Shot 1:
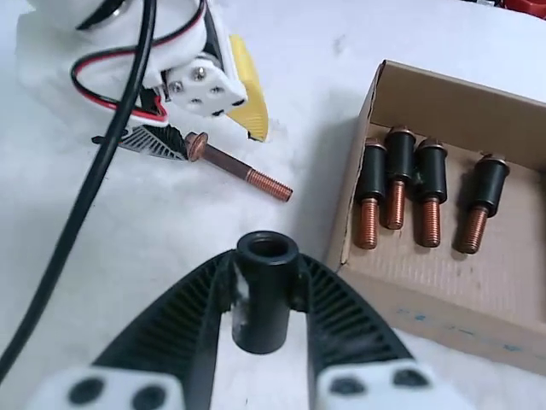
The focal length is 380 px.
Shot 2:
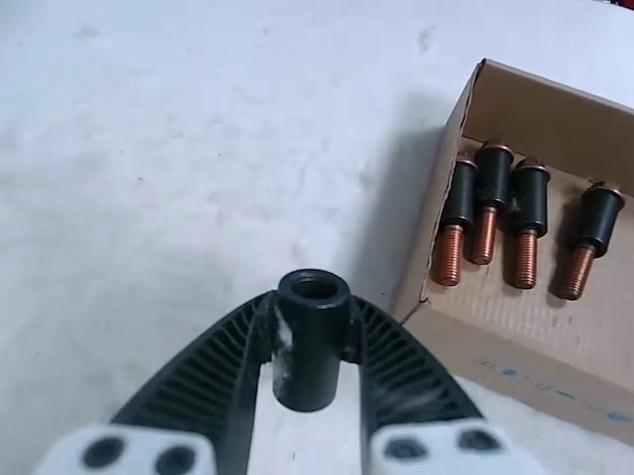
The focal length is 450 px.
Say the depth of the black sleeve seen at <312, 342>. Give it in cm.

About 11.7 cm.

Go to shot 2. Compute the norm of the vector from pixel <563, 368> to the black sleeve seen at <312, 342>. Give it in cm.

About 10.4 cm.

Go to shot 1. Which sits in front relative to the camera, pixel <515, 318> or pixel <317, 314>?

Pixel <317, 314>.

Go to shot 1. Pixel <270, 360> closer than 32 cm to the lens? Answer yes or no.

Yes.

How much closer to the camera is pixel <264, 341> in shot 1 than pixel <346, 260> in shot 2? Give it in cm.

9.4 cm.

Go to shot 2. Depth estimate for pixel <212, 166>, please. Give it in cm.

About 23.7 cm.

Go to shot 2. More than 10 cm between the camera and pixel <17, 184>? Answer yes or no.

Yes.

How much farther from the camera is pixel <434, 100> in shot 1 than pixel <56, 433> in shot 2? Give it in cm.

8.5 cm.

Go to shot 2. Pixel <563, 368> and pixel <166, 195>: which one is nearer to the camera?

Pixel <563, 368>.

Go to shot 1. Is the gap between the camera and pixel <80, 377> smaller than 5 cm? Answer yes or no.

No.

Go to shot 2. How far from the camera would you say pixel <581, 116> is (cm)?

About 23.7 cm.

